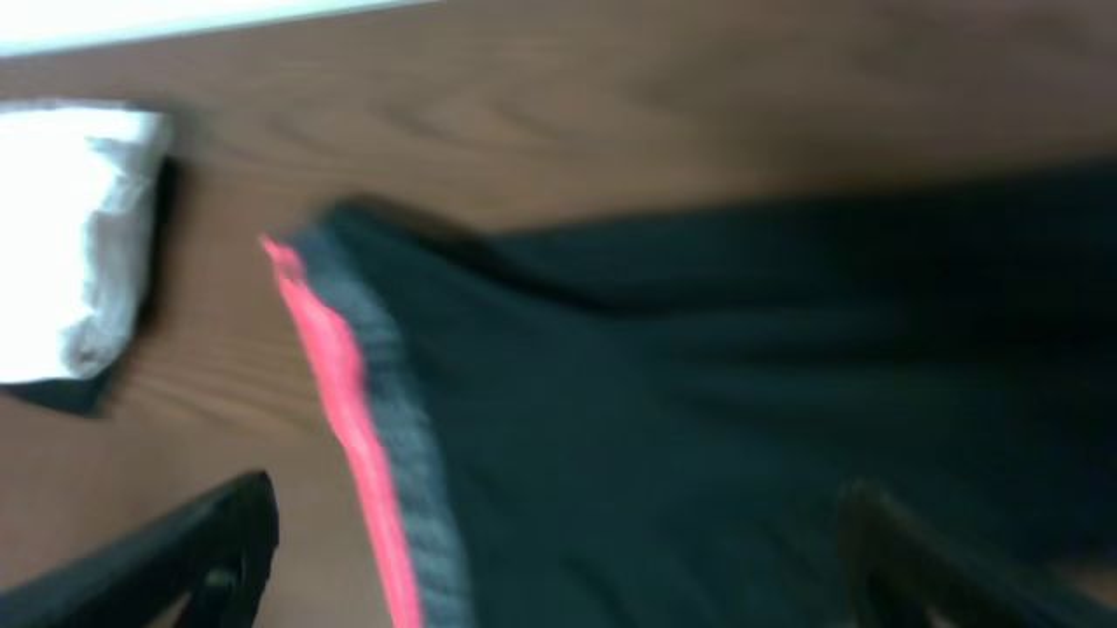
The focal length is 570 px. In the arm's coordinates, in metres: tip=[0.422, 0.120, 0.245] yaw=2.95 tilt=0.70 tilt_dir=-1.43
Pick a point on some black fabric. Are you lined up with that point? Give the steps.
Black fabric: pixel (692, 365)
Where the gripper would land if lowered straight down: (667, 465)
Gap right in the image ≈ 0.016 m
Gap up in the image ≈ 0.058 m
Image right, in the arm's axes = (cos(yaw), sin(yaw)) = (cos(2.95), sin(2.95)) = (-0.982, 0.190)
Image up, in the arm's axes = (-sin(yaw), cos(yaw)) = (-0.190, -0.982)
Move = gap right × image right + gap up × image up = 0.016 × (-0.982, 0.190) + 0.058 × (-0.190, -0.982) = (-0.027, -0.054) m
Goal = tip + move = (0.422, 0.120) + (-0.027, -0.054) = (0.395, 0.066) m
Length of the move = √((-0.027)² + (-0.054)²) = 0.060 m
Lined up (within 0.02 m)? 0.060 ≥ 0.02, so no
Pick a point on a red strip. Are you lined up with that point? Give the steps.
Red strip: pixel (323, 330)
Where the gripper would land if lowered straight down: (667, 465)
Gap right in the image ≈ -0.242 m
Gap up in the image ≈ 0.089 m
Image right, in the arm's axes = (cos(yaw), sin(yaw)) = (cos(2.95), sin(2.95)) = (-0.982, 0.190)
Image up, in the arm's axes = (-sin(yaw), cos(yaw)) = (-0.190, -0.982)
Move = gap right × image right + gap up × image up = -0.242 × (-0.982, 0.190) + 0.089 × (-0.190, -0.982) = (0.221, -0.133) m
Goal = tip + move = (0.422, 0.120) + (0.221, -0.133) = (0.643, -0.013) m
Length of the move = √(0.221² + (-0.133)²) = 0.258 m
Lined up (within 0.02 m)? 0.258 ≥ 0.02, so no
